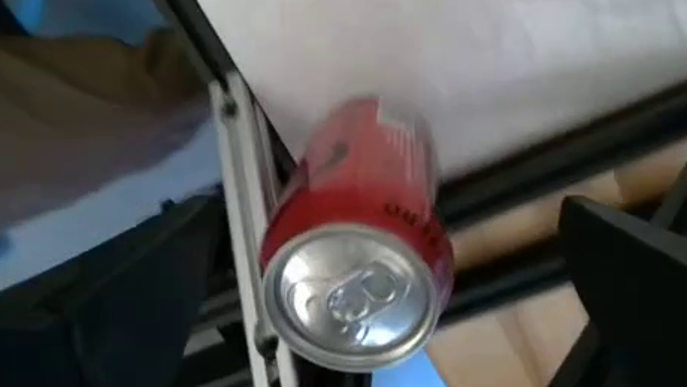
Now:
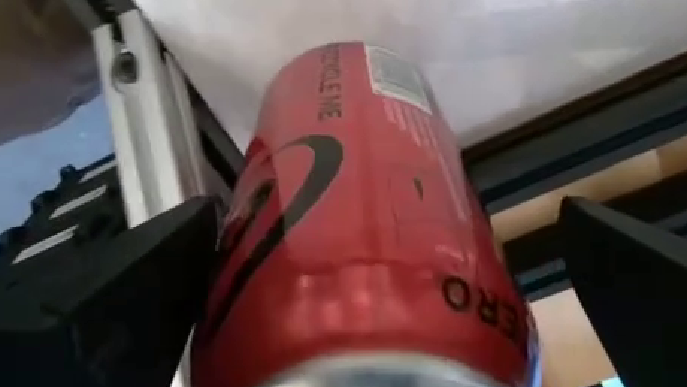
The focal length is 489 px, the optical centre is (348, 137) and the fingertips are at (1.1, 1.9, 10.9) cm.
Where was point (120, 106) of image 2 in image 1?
[225, 134]
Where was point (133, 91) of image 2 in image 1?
[234, 125]
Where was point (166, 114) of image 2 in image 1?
[254, 141]
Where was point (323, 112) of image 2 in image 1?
[344, 132]
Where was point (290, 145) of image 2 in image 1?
[327, 148]
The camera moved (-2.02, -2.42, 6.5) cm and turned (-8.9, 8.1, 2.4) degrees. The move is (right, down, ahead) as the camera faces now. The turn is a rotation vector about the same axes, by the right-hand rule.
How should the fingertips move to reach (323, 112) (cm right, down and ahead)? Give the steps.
In image 1: (344, 132)
Lens distortion: small
Corrected for the turn = (344, 132) rotated by (8.9, -8.1, -2.4) degrees = (272, 56)
Shift in y = 56 - 112 = -56 px
Pixels from centre = 56 - 137 = -81 px
Depth = (focal length · move down - pixels from centre · move ahead) / shift = (489 · (-2.42) - (-81) · 6.5) / (-56) = (-1183.38 - (-526.5)) / (-56) = -656.88 / (-56) = 11.7 cm
Right of the camera = (x - centre x) · depth / focal length = (323 - 348) · 11.7 / 489 = -0.6 cm
Down from the camera = (y - centre y) · depth / focal length = (112 - 137) · 11.7 / 489 = -0.6 cm
From the fingertips = (right, down, depth) - fingertips = (-0.6, -0.6, 11.7) - (1.1, 1.9, 10.9) = (-1.7, -2.5, 0.8) cm
Would closing now pinch that exact spot? no
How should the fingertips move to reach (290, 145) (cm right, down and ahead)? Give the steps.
In image 1: (327, 148)
Lens distortion: small
Corrected for the turn = (327, 148) rotated by (8.9, -8.1, -2.4) degrees = (255, 73)
Shift in y = 73 - 145 = -72 px
Pixels from centre = 73 - 137 = -64 px
Depth = (focal length · move down - pixels from centre · move ahead) / shift = (489 · (-2.42) - (-64) · 6.5) / (-72) = (-1183.38 - (-416)) / (-72) = -767.38 / (-72) = 10.7 cm
Right of the camera = (x - centre x) · depth / focal length = (290 - 348) · 10.7 / 489 = -1.3 cm
Down from the camera = (y - centre y) · depth / focal length = (145 - 137) · 10.7 / 489 = 0.2 cm
From the fingertips = (right, down, depth) - fingertips = (-1.3, 0.2, 10.7) - (1.1, 1.9, 10.9) = (-2.4, -1.7, -0.2) cm
Would closing now pinch that exact spot? maybe
